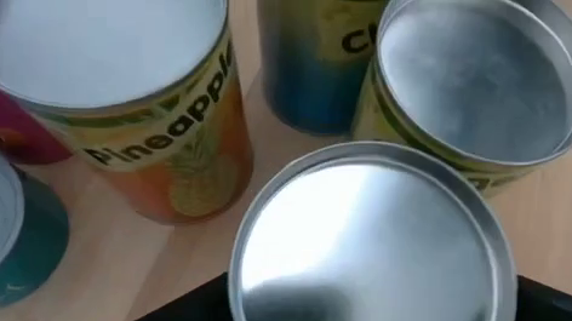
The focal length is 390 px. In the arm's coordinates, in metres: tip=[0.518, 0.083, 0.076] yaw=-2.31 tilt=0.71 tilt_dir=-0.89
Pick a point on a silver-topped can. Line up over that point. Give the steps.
Silver-topped can: at (370, 282)
Where the gripper would land: (375, 284)
Offset right in the image ≈ -0.006 m
Offset up in the image ≈ -0.003 m
Image right, in the arm's axes = (cos(yaw), sin(yaw)) = (cos(-2.31), sin(-2.31)) = (-0.674, -0.739)
Image up, in the arm's axes = (-sin(yaw), cos(yaw)) = (0.739, -0.674)
Move = offset right * image right + offset up * image up = -0.006 * (-0.674, -0.739) + (-0.003) * (0.739, -0.674) = (0.002, 0.006) m
Goal = tip + move = (0.518, 0.083) + (0.002, 0.006) = (0.520, 0.089) m
Length of the move = sqrt(0.002^2 + 0.006^2) = 0.006 m
Lined up to begin with (within 0.02 m)? 0.006 < 0.02, so yes
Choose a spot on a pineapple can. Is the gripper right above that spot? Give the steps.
Pineapple can: at (109, 70)
Where the gripper would land: (375, 284)
Offset right in the image ≈ -0.072 m
Offset up in the image ≈ 0.051 m
Image right, in the arm's axes = (cos(yaw), sin(yaw)) = (cos(-2.31), sin(-2.31)) = (-0.674, -0.739)
Image up, in the arm's axes = (-sin(yaw), cos(yaw)) = (0.739, -0.674)
Move = offset right * image right + offset up * image up = -0.072 * (-0.674, -0.739) + 0.051 * (0.739, -0.674) = (0.086, 0.019) m
Goal = tip + move = (0.518, 0.083) + (0.086, 0.019) = (0.604, 0.102) m
Length of the move = sqrt(0.086^2 + 0.019^2) = 0.088 m
Lined up (within 0.02 m)? 0.088 >= 0.02, so no
